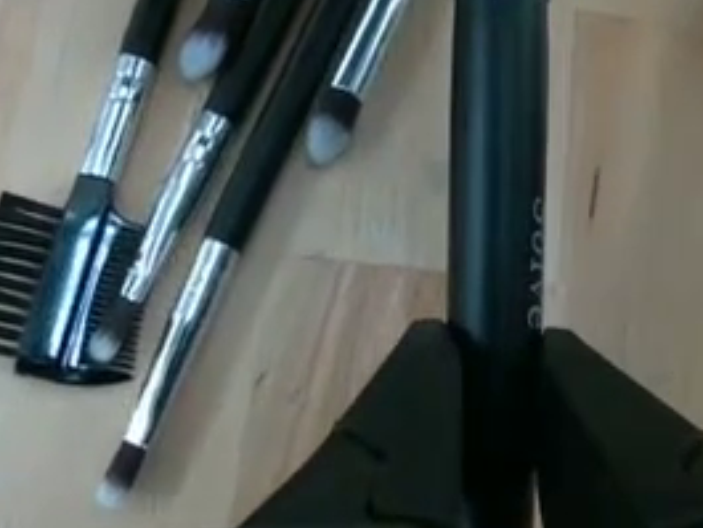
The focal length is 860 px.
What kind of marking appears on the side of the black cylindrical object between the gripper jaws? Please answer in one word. Lettering
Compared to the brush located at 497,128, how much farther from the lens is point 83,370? About 0.025 metres
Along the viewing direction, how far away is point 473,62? About 0.102 metres
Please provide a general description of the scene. Several black-handled cosmetic brushes with silver metal collars lie on a light wooden surface, together with a black comb-like tool. On the right, the dark jaws of a gripper are positioned around a black cylindrical object bearing pale lettering.
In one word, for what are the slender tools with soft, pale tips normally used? Makeup
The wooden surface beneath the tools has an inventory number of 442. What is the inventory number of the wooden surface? It is 442.
